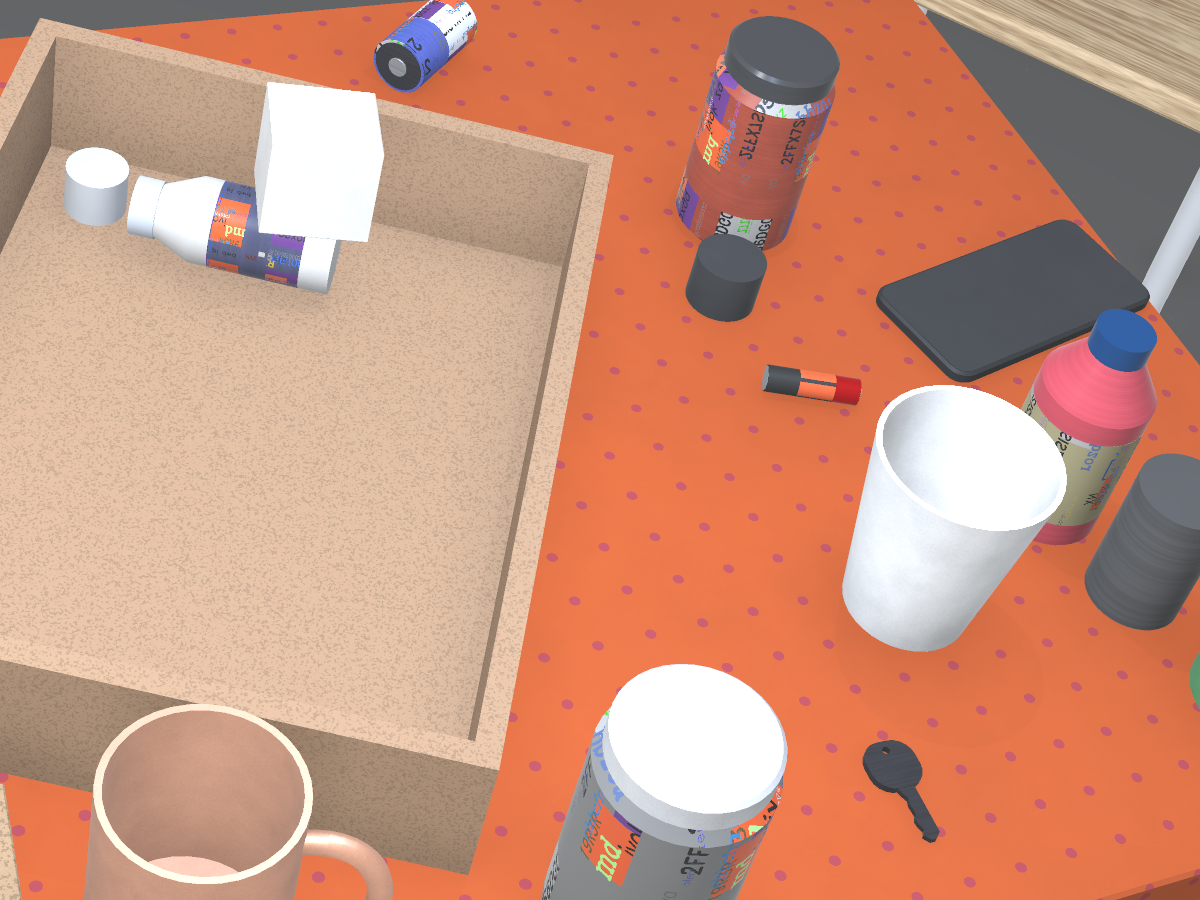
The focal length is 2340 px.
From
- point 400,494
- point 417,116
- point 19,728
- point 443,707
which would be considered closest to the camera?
point 19,728

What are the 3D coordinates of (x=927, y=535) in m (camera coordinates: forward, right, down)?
(1.049, 0.146, 0.038)

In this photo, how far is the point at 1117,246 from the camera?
2.711 meters

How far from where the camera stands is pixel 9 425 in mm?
1096

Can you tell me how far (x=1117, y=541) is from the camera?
3.737ft

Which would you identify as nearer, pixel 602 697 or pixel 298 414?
pixel 602 697

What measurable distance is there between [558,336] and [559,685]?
6.58 inches

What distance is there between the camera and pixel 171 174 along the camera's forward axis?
4.067 feet

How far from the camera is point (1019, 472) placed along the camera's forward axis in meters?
1.102

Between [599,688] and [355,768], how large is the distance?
0.160m

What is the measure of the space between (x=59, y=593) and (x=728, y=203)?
1.414ft

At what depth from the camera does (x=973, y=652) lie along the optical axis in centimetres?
112.6

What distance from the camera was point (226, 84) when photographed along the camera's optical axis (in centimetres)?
119.4

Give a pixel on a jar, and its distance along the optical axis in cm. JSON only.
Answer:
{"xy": [672, 791], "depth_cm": 87.1}

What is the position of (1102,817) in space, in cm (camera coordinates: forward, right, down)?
(107.2, 23.0, 16.8)

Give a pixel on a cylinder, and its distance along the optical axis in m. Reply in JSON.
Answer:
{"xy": [96, 186], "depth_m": 1.184}

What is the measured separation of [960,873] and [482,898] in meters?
0.216

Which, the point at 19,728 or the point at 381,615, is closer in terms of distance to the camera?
the point at 19,728

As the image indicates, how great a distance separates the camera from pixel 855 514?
1.174 m
